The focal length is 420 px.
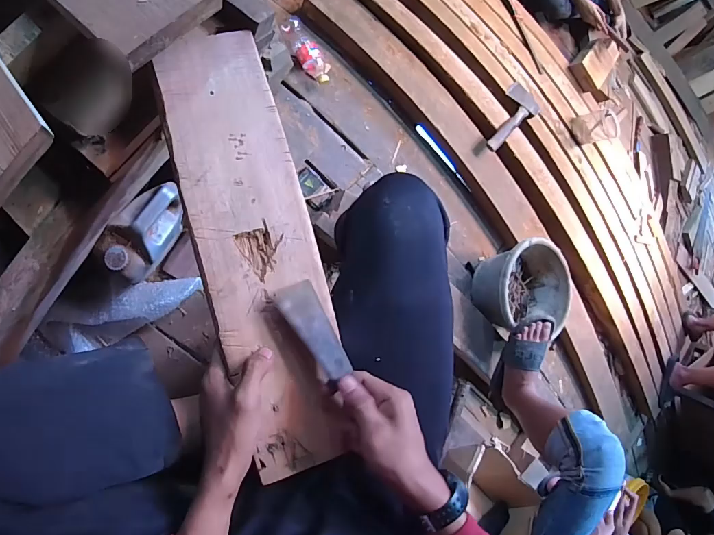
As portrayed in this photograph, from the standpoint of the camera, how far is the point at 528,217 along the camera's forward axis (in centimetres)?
118.1

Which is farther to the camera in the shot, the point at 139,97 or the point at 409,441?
the point at 139,97

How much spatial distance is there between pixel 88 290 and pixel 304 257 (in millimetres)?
618

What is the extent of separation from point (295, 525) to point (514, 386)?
796 mm

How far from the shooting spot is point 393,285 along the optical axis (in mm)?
442

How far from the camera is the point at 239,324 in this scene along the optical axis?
1.242ft

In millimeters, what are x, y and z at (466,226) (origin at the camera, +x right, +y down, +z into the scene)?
(324, -124, 1205)

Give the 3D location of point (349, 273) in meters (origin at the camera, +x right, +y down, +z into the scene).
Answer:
(-0.009, 0.007, 0.471)

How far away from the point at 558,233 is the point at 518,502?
82.0cm

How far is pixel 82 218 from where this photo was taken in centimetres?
45.3

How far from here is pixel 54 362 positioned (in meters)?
0.306

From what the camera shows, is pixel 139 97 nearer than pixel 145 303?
Yes

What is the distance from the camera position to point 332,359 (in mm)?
384

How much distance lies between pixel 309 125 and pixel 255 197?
26.83 inches

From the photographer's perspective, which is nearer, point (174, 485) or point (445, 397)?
point (174, 485)

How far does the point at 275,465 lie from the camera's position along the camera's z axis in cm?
38.2

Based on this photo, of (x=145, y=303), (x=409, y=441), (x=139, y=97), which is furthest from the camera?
(x=145, y=303)

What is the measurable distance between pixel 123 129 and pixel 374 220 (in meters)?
0.299

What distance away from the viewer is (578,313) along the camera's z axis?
1285 millimetres

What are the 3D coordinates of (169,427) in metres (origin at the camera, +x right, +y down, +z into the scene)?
(-0.177, 0.155, 0.356)

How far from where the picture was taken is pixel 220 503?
0.321 metres

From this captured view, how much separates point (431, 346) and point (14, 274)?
52.3 centimetres

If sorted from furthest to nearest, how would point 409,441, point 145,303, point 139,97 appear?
point 145,303, point 139,97, point 409,441
